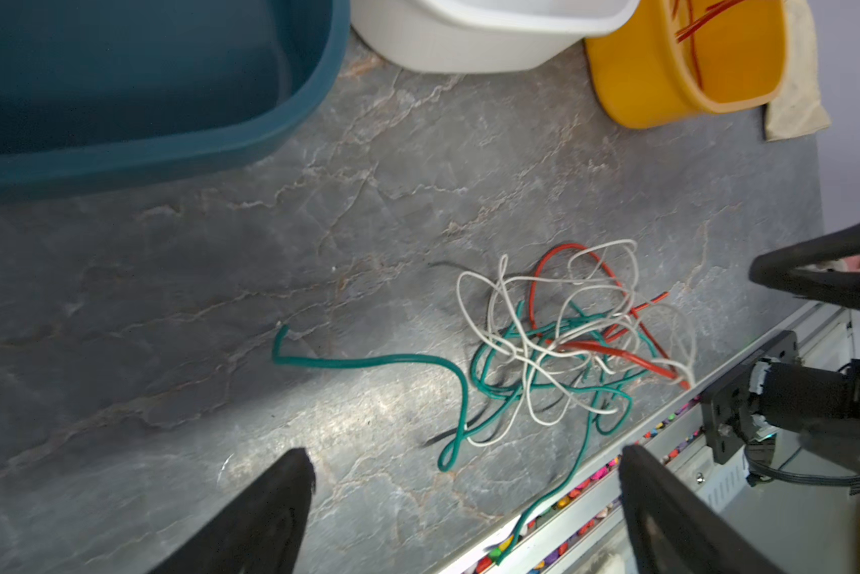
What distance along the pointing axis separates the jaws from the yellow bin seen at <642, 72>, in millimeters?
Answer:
183 millimeters
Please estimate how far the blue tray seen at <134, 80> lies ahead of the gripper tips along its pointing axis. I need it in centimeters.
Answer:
8.8 centimeters
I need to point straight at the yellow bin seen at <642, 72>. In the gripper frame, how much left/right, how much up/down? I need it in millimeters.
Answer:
Right: 119 millimeters, up: 98 millimeters
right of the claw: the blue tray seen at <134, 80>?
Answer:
No
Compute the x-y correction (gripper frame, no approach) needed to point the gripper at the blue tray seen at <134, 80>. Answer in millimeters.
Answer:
Left: 123 millimeters, up: 91 millimeters
